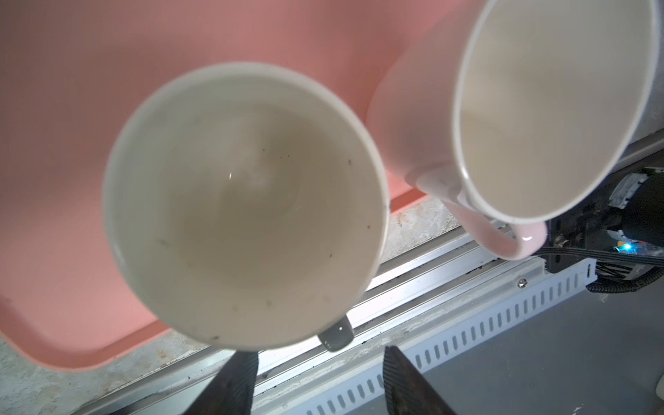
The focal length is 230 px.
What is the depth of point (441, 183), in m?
0.094
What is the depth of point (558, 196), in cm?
9.3
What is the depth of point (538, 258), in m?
0.244
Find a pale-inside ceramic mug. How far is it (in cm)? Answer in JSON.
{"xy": [247, 193], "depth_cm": 14.8}
